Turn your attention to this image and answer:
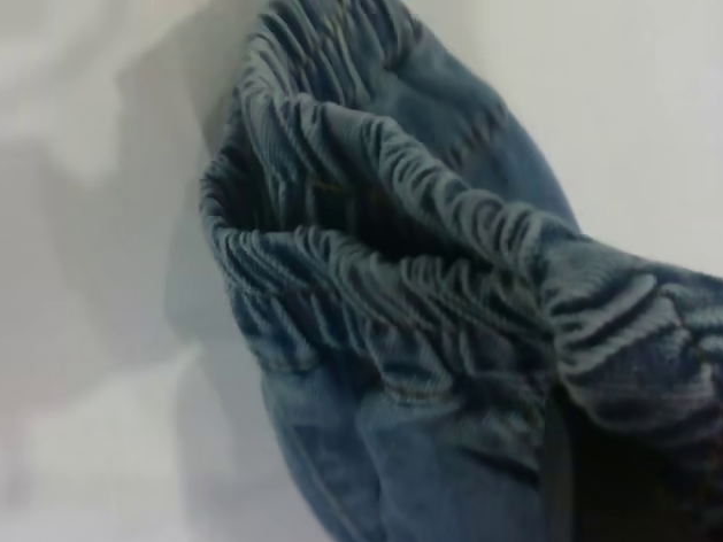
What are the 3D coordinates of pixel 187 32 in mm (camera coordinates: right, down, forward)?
(-52, -72, 215)

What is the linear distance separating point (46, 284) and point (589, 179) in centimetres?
25.4

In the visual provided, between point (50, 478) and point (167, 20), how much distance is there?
0.463ft

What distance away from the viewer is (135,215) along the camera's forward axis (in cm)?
21.6

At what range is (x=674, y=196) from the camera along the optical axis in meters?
0.403

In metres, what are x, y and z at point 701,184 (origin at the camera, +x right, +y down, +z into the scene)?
(0.201, -0.051, 0.418)

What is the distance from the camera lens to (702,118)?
407mm

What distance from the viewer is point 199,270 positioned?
23.1 centimetres

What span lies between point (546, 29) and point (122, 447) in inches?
9.51

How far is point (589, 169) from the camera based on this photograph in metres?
0.348

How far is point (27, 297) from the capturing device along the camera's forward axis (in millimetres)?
201

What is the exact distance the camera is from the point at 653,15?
1.171 ft

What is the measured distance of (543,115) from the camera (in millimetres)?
322

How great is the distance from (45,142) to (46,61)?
0.071ft

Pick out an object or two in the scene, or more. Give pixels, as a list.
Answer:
- waistband (395, 284)
